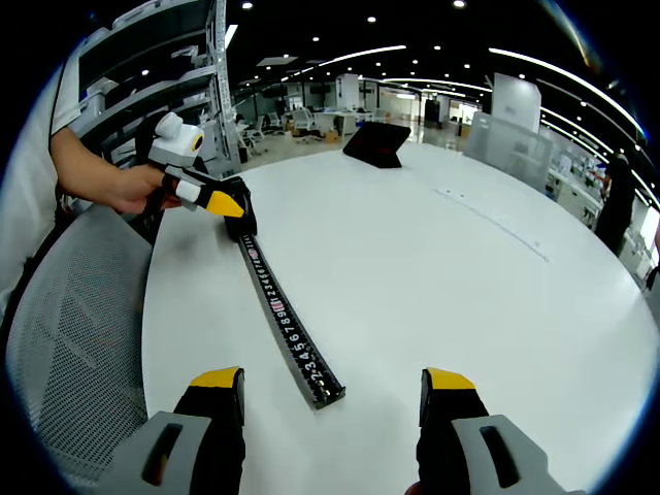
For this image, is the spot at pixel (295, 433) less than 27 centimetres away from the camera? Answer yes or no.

yes

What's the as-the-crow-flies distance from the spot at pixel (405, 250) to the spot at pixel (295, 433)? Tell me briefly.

Straight line: 24.1 centimetres.

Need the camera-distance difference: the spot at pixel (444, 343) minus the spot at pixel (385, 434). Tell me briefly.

5.4 centimetres farther.

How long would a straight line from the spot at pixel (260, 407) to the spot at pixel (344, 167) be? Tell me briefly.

I get 51.6 centimetres.

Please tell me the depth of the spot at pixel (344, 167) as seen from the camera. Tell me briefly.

Looks like 50.6 centimetres.

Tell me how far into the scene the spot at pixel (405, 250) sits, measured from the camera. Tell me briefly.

About 27.3 centimetres.

